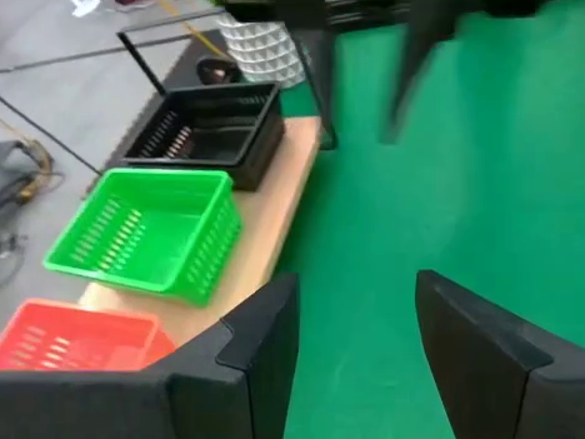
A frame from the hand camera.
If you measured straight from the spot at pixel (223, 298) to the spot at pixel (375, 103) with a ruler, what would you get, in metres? 0.308m
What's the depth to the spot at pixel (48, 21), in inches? 155.9in
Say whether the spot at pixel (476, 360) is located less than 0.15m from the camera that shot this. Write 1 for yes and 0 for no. 1
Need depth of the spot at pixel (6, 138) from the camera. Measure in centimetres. 275.6cm
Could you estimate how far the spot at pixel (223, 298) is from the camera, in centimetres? 35.3cm
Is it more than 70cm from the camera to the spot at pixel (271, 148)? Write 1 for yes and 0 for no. 0
